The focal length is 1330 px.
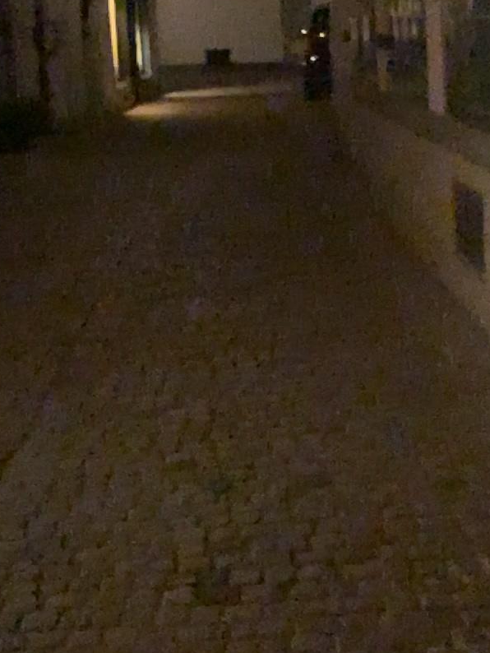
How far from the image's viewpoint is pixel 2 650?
3260 mm

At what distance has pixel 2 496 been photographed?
428 centimetres

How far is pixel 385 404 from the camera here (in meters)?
4.91

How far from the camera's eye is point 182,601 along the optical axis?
137 inches

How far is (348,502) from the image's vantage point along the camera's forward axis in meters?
4.03
